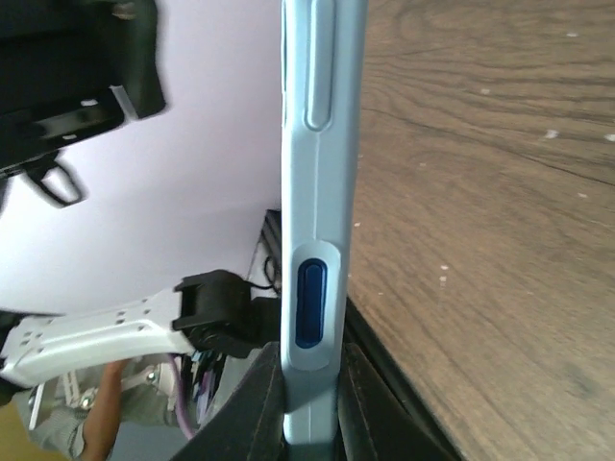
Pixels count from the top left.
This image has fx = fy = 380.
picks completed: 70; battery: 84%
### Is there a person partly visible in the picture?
Yes, part of a person can be seen at the lower left.

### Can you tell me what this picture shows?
A light-blue, narrow object held upright by dark gripper fingers beside a brown wood-grain surface, with a white and black mechanical arm and part of a person in the background.

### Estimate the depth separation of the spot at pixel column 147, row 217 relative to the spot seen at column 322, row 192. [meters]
0.606 metres

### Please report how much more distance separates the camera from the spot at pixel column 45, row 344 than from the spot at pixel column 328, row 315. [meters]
0.320 metres

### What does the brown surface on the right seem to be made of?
It seems to be made of wood, or something with a wood-grain finish.

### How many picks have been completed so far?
70 picks

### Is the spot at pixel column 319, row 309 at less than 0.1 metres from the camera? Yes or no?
Yes

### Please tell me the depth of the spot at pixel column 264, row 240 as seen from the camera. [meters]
0.713 metres

